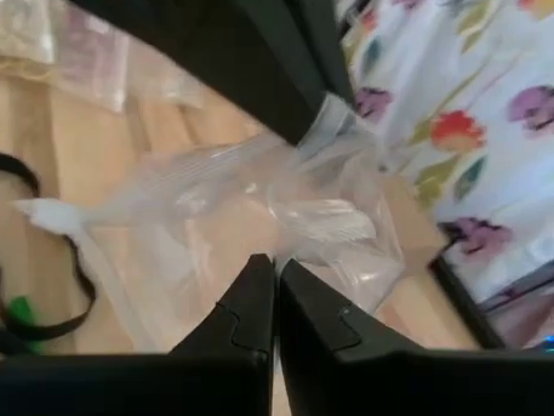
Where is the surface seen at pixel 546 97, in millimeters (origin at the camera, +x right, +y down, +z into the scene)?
(703, -291, 1105)

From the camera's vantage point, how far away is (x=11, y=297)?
223 millimetres

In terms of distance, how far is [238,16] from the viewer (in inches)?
2.90

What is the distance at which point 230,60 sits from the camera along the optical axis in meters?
0.077

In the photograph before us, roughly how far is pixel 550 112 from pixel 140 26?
1.270 m

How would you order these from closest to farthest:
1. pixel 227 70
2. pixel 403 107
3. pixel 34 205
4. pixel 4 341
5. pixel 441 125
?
pixel 227 70 → pixel 4 341 → pixel 34 205 → pixel 441 125 → pixel 403 107

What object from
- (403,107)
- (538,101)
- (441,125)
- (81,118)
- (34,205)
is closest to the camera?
(34,205)

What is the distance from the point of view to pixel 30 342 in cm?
21.2

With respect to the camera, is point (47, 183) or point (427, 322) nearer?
point (47, 183)

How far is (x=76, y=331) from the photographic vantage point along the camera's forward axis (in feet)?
0.760

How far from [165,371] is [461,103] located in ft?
4.664

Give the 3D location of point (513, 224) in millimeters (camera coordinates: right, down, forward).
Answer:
(637, 46, 1135)

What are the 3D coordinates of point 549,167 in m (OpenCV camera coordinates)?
(0.698, -0.103, 1.084)

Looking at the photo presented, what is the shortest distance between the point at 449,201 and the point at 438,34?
566 millimetres

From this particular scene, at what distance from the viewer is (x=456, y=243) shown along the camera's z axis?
125.8cm

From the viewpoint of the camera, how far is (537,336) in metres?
1.505

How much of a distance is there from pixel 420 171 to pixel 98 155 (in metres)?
1.231

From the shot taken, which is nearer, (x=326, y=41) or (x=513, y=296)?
(x=326, y=41)

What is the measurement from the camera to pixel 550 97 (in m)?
1.097

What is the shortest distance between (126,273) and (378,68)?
1491mm

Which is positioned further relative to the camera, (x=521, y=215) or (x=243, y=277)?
(x=521, y=215)

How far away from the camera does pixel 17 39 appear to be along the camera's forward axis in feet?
1.101

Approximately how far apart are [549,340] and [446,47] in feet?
3.581
